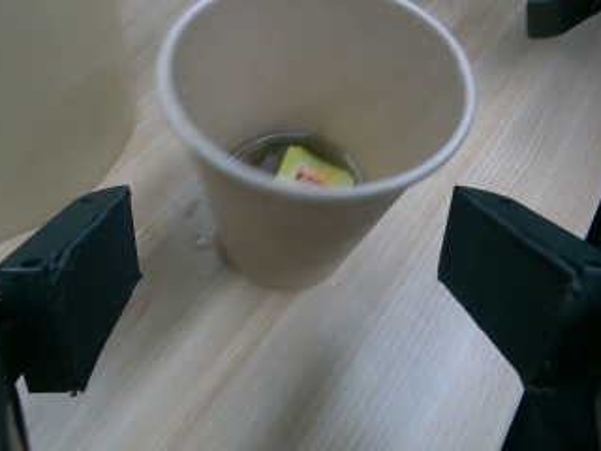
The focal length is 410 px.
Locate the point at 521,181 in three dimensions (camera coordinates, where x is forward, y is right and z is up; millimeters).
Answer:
(197, 101, 20)

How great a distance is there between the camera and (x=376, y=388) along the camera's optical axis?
0.472 feet

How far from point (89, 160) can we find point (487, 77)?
0.207m

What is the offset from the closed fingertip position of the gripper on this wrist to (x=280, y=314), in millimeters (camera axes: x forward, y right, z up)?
(43, -3, -38)

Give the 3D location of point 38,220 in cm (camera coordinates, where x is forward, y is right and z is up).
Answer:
(15.1, -10.3, 0.2)

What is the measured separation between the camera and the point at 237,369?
0.140 m

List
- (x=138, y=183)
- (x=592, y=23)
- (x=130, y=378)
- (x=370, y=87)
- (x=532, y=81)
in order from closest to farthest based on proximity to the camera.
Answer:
(x=370, y=87), (x=130, y=378), (x=138, y=183), (x=532, y=81), (x=592, y=23)

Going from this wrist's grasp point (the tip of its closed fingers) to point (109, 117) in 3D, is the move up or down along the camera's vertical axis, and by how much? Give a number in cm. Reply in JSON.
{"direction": "up", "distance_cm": 3.8}

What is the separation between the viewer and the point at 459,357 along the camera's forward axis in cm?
15.3

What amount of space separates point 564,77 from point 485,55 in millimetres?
44

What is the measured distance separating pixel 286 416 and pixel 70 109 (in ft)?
0.418

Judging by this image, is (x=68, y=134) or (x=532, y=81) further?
(x=532, y=81)

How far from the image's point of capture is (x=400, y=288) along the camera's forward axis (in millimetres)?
163

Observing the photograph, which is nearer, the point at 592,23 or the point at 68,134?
the point at 68,134

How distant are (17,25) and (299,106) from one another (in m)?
0.081

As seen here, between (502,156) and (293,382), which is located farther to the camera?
(502,156)

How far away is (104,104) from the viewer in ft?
0.489

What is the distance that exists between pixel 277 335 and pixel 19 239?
0.106m

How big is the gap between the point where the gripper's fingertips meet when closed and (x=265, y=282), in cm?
5.1

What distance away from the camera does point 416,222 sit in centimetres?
17.9

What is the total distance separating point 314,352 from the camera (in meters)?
0.147

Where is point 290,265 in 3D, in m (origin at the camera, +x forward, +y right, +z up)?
(0.128, -0.004, -0.013)

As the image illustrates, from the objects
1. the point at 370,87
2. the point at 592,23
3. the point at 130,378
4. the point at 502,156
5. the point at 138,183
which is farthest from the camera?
the point at 592,23

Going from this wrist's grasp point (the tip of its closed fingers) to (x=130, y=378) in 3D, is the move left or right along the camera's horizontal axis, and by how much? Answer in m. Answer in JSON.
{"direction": "left", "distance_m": 0.053}

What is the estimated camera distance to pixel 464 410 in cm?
14.4

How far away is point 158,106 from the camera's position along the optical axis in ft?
0.628
